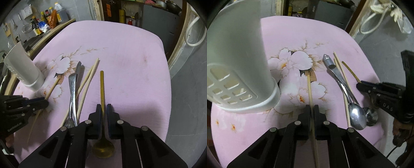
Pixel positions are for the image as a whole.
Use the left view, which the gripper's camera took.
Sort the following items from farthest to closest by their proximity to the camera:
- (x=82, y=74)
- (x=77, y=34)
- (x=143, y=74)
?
(x=77, y=34)
(x=82, y=74)
(x=143, y=74)

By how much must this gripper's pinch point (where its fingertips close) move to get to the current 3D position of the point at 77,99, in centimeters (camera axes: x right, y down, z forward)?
(-4.4, -1.3, 0.3)

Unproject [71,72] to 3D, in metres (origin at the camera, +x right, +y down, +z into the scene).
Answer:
(-0.070, -0.031, 0.167)

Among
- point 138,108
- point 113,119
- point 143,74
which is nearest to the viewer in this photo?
point 113,119

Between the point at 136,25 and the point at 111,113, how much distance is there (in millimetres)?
1604

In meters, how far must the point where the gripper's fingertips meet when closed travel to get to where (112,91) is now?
0.031

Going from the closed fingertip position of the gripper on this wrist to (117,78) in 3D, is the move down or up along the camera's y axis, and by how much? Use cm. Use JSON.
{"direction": "up", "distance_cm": 5.1}

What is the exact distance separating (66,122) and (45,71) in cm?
16.9

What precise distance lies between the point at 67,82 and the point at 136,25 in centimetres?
157.3

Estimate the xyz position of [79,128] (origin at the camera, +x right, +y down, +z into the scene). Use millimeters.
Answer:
(-23, 41, 67)

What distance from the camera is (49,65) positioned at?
0.636 ft

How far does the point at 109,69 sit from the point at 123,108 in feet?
0.258

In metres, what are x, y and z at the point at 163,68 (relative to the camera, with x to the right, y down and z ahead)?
(0.137, -0.040, 0.138)

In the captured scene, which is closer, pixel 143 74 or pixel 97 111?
pixel 97 111

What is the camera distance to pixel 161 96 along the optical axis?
4.40 inches

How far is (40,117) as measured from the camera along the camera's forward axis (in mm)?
126

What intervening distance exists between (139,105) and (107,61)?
0.353 ft

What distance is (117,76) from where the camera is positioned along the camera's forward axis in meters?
0.141

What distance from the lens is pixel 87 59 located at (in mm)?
175

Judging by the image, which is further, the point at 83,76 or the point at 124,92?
the point at 83,76

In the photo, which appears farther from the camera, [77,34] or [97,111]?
[77,34]

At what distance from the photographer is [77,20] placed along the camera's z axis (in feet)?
1.689

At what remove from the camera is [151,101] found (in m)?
0.111

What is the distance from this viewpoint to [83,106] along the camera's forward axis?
125 millimetres

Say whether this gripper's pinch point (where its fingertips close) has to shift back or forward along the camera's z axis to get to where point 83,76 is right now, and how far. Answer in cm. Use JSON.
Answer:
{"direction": "forward", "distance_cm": 2.5}

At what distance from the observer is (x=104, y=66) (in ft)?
0.514

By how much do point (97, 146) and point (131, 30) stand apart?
0.342 m
